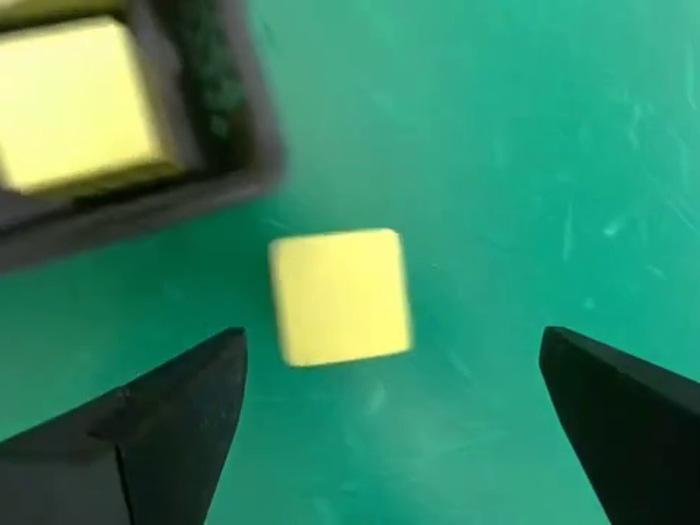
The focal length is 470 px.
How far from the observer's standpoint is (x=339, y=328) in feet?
0.30

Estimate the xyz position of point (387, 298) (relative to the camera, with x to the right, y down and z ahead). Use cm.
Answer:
(0.7, 0.7, 9.4)

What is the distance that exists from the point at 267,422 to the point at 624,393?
0.285 feet

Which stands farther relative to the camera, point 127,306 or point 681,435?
point 127,306

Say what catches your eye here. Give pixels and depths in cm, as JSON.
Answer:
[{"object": "loose yellow cube", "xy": [340, 296], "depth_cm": 9.3}]

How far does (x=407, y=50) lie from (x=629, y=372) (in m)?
0.10

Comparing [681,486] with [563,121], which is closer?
[681,486]

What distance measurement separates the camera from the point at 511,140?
5.34 inches

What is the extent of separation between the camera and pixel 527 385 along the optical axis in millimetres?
140

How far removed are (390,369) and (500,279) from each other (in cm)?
4.1

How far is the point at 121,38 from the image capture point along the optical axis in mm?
87

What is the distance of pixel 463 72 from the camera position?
13.2cm

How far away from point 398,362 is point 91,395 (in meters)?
0.08

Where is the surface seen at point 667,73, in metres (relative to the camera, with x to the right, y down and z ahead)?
(0.097, -0.058, 0.143)

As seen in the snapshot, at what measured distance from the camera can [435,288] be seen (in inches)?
5.28

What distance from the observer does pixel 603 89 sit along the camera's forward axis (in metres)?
0.14

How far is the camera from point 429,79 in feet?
0.43

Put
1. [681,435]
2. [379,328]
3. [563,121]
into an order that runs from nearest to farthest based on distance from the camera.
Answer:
1. [681,435]
2. [379,328]
3. [563,121]
